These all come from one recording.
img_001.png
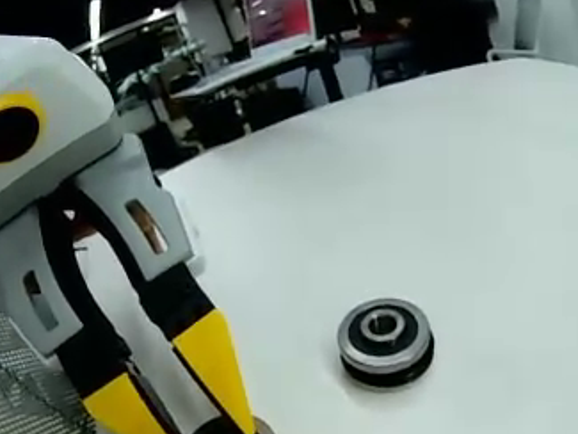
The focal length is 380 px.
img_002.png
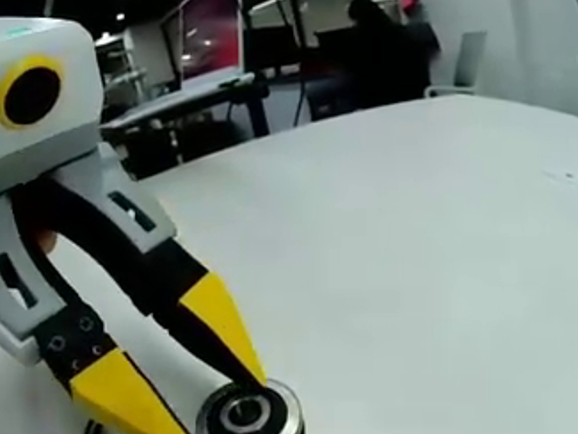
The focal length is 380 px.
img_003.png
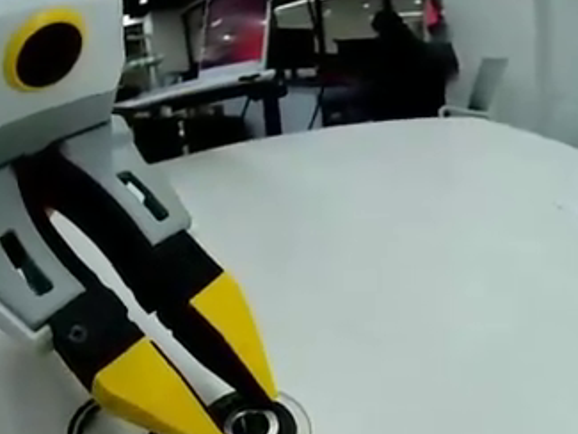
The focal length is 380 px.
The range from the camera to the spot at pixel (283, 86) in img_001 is 2180 mm.
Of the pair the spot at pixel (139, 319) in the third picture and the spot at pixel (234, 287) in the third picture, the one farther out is the spot at pixel (139, 319) in the third picture.
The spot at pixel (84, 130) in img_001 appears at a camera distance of 106 mm.
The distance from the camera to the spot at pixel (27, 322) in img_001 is 111 mm.
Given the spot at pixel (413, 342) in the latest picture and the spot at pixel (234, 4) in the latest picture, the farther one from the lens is the spot at pixel (234, 4) in the latest picture.
